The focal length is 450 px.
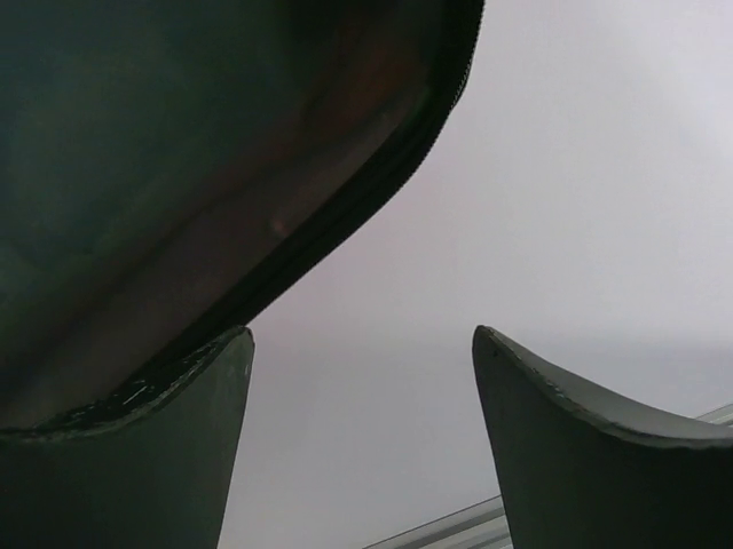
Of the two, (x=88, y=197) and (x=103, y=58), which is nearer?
(x=103, y=58)

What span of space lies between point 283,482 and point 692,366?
1.209 ft

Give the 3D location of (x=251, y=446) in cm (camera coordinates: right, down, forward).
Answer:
(-9.2, 12.9, 34.3)

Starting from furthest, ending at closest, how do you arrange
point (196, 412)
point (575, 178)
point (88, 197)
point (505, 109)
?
point (575, 178) > point (505, 109) > point (88, 197) > point (196, 412)

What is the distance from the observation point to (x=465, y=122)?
0.907ft

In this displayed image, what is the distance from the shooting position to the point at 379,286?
1.013 ft

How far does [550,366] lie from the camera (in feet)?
0.347

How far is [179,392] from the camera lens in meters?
0.092

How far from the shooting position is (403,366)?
33.8 centimetres

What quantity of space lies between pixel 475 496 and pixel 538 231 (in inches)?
9.81

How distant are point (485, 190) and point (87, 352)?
25.4 cm

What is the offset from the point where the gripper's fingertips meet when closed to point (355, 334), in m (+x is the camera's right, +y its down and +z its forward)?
(-0.009, 0.020, 0.168)

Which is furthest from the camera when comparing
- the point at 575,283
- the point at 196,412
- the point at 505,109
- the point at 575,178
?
the point at 575,283

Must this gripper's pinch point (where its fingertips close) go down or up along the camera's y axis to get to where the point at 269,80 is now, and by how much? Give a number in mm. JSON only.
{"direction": "up", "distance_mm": 117}

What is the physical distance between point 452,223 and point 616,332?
0.178 m

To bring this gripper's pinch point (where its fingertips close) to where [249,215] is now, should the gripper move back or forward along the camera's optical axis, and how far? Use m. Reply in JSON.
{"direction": "forward", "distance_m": 0.094}

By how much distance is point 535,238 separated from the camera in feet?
1.044

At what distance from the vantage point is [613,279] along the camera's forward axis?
0.345 meters

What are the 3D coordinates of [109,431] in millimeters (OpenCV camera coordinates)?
(-40, 23, 67)

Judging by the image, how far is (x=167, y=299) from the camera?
24.3 centimetres

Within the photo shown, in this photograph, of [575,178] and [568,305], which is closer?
[575,178]

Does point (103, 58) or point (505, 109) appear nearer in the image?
point (103, 58)

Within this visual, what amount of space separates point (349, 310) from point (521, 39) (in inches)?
7.86

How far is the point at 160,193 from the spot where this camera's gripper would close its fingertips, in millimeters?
150

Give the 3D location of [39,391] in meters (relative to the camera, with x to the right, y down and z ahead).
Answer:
(-0.173, 0.059, 0.232)

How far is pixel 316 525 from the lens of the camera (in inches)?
15.73

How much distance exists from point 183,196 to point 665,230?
337 millimetres
